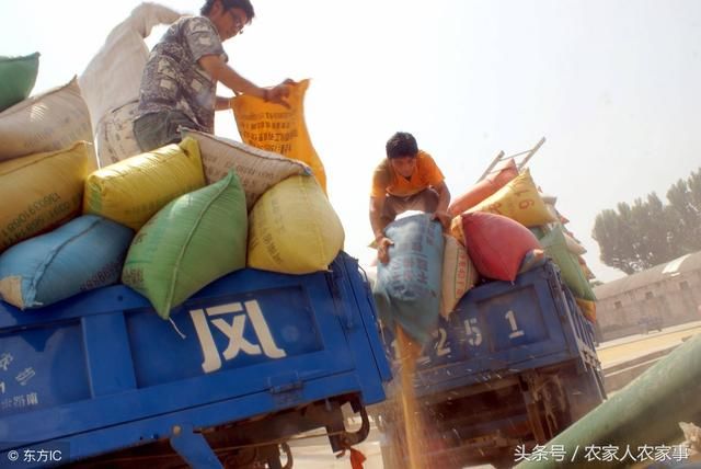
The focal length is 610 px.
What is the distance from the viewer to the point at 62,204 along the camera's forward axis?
208 centimetres

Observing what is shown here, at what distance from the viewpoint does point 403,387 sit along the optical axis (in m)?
3.51

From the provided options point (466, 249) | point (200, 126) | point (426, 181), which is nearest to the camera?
point (200, 126)

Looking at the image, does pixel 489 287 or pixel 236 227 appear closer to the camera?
pixel 236 227

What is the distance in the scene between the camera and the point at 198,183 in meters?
2.29

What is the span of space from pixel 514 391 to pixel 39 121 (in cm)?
288

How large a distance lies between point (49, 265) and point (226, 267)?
533 millimetres

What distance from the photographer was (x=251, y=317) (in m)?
2.08

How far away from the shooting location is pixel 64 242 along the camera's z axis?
1.89 meters

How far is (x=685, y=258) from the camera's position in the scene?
38031 millimetres

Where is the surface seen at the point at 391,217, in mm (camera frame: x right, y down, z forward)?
(305, -126, 4562)

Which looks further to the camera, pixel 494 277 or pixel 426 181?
pixel 426 181

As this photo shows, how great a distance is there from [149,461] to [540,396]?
2231mm

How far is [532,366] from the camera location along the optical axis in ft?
11.0

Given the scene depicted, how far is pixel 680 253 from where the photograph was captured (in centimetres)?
4656

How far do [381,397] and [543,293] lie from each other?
5.18 feet

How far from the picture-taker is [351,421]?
2.88m

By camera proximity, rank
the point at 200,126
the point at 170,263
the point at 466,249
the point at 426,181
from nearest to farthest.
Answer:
the point at 170,263 < the point at 200,126 < the point at 466,249 < the point at 426,181

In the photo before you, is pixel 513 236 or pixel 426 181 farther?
pixel 426 181

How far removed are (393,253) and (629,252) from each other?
50.4 m

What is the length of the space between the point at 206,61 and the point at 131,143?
56cm

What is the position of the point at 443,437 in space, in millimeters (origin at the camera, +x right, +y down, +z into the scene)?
(579, 1270, 3842)

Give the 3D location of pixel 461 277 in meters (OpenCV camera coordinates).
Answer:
(0.62, 0.24, 3.46)
